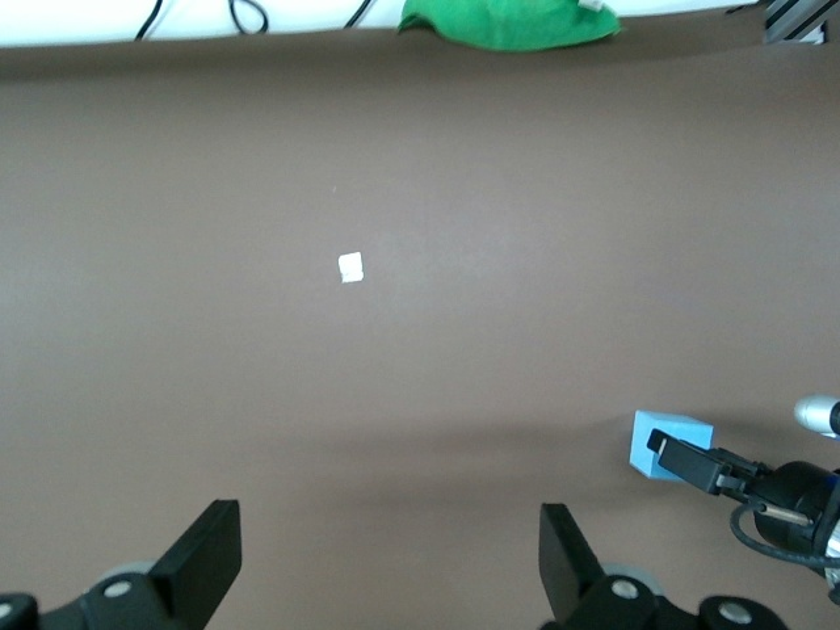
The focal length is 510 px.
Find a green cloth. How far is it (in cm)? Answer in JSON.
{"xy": [494, 25], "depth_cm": 56.4}
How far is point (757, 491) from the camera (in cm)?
39.9
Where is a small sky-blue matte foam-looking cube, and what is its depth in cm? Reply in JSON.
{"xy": [680, 427], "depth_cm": 52.2}
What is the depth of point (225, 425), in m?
0.59
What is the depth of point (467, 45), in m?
0.57
